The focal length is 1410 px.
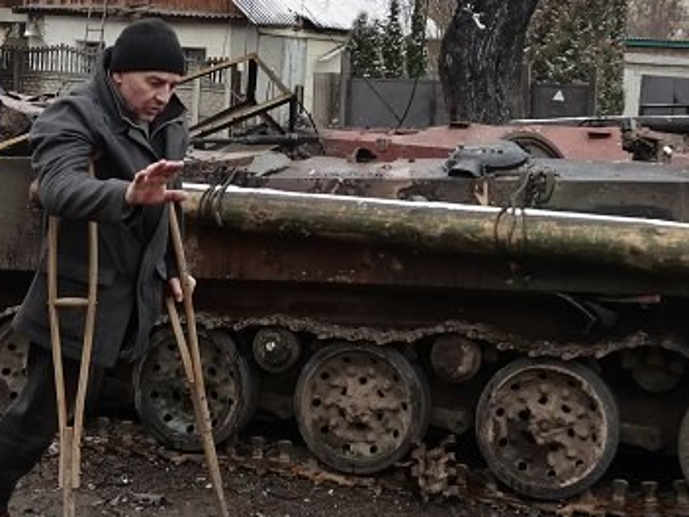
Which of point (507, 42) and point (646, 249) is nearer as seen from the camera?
point (646, 249)

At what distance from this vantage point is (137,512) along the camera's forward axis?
6035 millimetres

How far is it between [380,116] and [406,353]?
60.9ft

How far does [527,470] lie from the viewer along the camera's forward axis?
621 centimetres

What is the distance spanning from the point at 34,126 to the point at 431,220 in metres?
1.79

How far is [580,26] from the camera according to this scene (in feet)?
97.5

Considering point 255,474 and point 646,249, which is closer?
point 646,249

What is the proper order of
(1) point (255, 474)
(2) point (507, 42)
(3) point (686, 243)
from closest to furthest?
(3) point (686, 243), (1) point (255, 474), (2) point (507, 42)

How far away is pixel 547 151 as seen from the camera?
318 inches

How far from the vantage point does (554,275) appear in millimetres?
5992

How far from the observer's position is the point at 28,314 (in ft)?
16.3

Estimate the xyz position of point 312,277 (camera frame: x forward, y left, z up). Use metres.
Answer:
(6.42, 0.15, -0.09)

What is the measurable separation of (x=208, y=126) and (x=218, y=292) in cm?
140

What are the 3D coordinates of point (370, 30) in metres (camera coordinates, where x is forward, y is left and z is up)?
(29.10, -0.52, 4.62)

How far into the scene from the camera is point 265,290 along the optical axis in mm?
6670

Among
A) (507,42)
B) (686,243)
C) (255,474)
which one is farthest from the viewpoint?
(507,42)

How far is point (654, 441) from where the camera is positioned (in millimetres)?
6216

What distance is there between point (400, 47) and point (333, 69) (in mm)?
1841

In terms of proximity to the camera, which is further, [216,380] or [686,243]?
[216,380]

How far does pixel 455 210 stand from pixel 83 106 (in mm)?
1749

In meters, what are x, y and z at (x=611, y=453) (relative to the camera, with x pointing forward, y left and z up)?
(6.09, -1.16, -0.85)

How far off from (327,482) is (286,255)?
42.1 inches

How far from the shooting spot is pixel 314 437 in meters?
6.54
